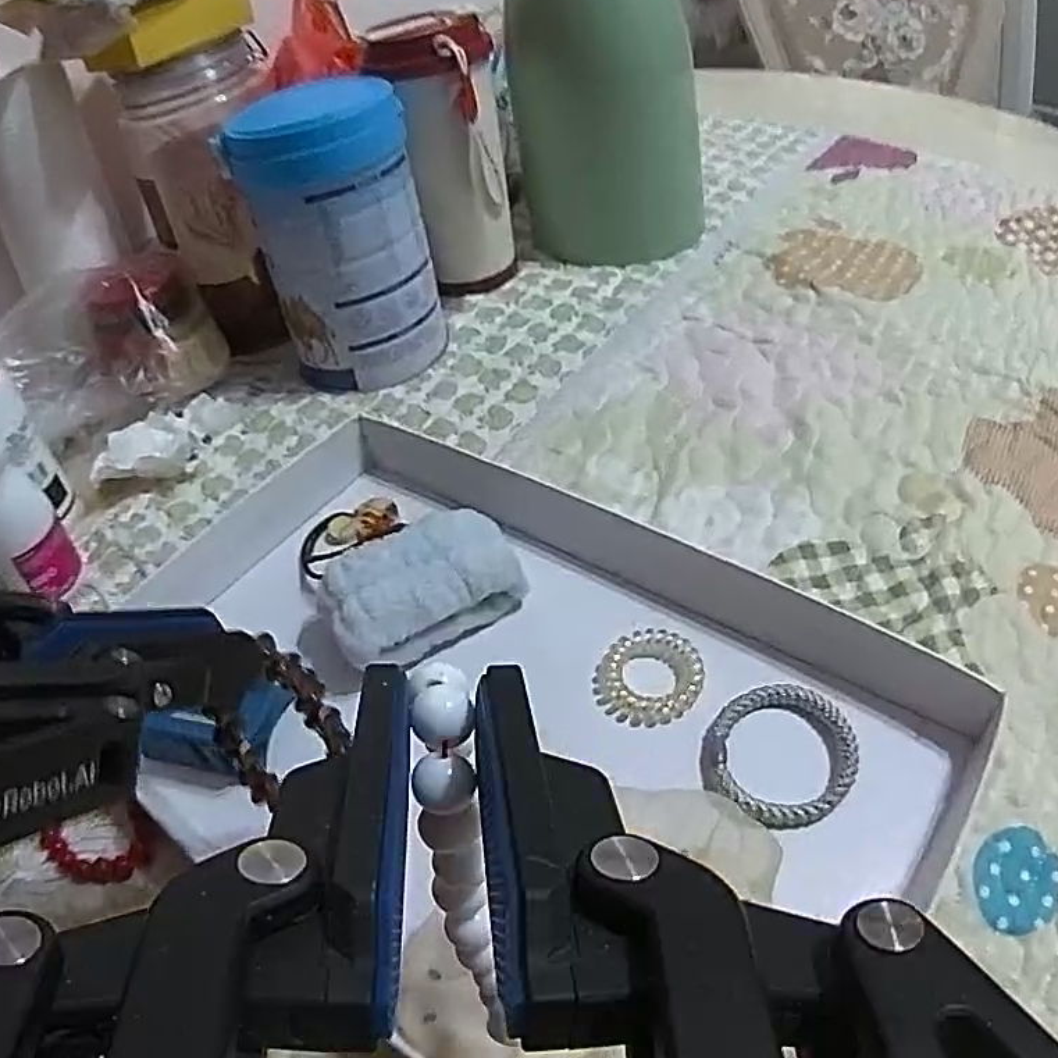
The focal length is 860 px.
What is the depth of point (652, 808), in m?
0.244
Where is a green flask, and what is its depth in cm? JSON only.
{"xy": [595, 20], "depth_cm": 48.2}
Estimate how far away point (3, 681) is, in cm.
14.2
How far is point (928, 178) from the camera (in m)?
0.616
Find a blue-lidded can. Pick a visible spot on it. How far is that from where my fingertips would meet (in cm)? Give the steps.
Where the fingertips would meet: pixel (428, 714), depth: about 12.9 cm
Blue-lidded can: pixel (317, 157), depth: about 43.2 cm
Ahead = object depth - fingertip depth = 43.2 - 12.9 = 30.3 cm
Right of the fingertips: about -5.6 cm
Down from the fingertips: about -20.6 cm
Distance = sqrt(ahead^2 + right^2 + down^2) = sqrt(30.3^2 + (-5.6)^2 + (-20.6)^2) = 37.1 cm
